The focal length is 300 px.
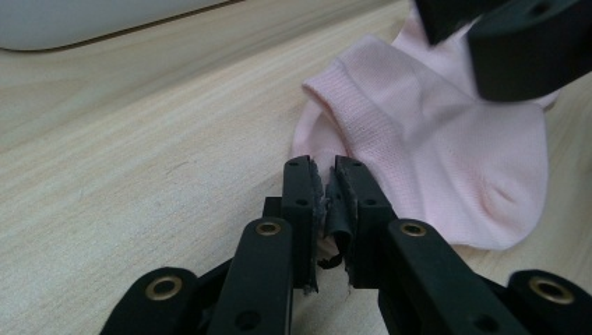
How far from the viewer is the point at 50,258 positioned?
91mm

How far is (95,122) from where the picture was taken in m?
0.119

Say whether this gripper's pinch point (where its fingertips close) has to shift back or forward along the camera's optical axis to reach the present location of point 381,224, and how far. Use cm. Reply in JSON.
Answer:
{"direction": "back", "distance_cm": 4.6}

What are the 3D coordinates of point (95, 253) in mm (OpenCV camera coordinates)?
(-63, 27, 94)

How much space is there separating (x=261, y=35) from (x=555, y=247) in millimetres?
169

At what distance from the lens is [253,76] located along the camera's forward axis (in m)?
0.147

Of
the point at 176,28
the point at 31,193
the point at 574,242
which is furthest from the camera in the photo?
the point at 176,28

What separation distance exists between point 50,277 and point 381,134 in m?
0.111

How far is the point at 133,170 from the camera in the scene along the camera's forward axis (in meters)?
0.111

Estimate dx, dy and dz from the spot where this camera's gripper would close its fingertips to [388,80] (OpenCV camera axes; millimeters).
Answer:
(29, -44, 12)

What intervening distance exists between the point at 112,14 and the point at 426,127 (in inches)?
5.78

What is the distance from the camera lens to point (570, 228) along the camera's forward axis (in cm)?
13.2

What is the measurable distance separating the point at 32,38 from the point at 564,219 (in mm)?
241

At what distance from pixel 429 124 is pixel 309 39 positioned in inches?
3.33

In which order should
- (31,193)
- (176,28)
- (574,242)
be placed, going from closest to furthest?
(31,193) → (574,242) → (176,28)

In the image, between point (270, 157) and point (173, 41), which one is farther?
point (173, 41)

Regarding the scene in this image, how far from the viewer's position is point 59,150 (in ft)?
0.361

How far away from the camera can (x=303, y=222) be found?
2.64 inches

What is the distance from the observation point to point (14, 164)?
10.5 centimetres

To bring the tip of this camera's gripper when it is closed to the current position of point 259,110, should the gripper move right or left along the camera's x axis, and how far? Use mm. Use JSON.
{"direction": "left", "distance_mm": 26}

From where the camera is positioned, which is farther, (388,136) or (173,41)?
(173,41)

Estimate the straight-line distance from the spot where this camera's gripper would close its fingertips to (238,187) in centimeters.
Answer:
3.2

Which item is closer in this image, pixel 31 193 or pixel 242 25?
pixel 31 193

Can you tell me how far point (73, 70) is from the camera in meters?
0.130

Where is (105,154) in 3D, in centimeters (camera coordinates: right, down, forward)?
(-7.1, -0.5, 11.2)

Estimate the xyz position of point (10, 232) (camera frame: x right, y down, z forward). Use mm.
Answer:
(-88, 20, 93)
